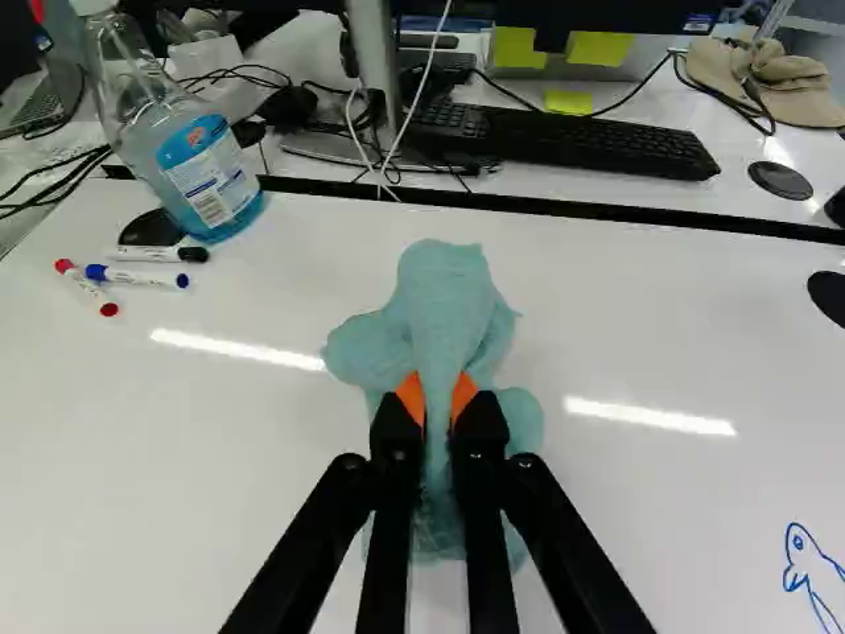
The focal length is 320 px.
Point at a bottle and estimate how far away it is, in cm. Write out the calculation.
Location: (177, 144)
Endpoints: (116, 153), (185, 90)
Size in pixels = sqrt((185 - 116)^2 + (153 - 90)^2) = 93 px
Physical size: about 9.1 cm
Depth = focal length * physical size / size in pixels = 320 * 9.1 / 93 = 31.3 cm
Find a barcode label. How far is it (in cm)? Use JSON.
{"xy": [209, 205], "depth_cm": 35.1}
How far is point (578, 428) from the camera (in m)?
0.267
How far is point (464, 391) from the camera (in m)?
0.164
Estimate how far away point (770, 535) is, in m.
0.224
